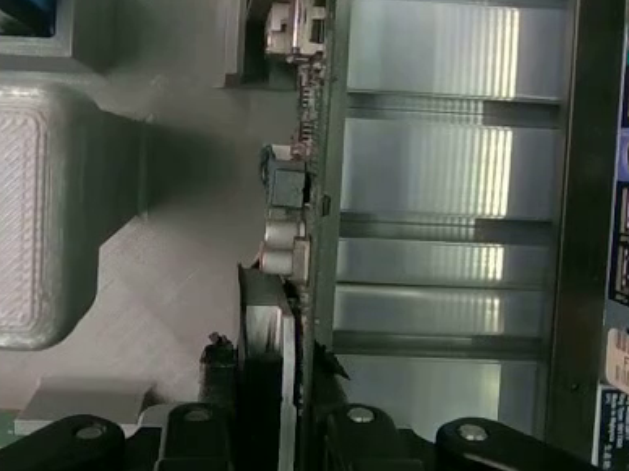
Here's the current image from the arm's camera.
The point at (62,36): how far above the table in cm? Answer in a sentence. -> Its height is 4.0 centimeters.
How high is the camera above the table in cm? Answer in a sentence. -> The camera is at 20.6 centimeters.
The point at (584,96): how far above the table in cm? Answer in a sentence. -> It's 1.6 centimeters up.
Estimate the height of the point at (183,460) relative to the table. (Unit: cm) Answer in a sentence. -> It's 11.9 centimeters up.
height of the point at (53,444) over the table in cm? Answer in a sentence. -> It's 11.2 centimeters up.
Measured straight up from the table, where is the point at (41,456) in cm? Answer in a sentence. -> Its height is 11.5 centimeters.
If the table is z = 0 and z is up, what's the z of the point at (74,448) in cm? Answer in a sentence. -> Its height is 11.3 centimeters.
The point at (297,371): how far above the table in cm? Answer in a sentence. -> Its height is 8.2 centimeters.
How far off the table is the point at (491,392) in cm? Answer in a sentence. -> It's 0.0 centimeters up.
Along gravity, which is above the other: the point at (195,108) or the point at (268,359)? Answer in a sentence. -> The point at (268,359) is higher.
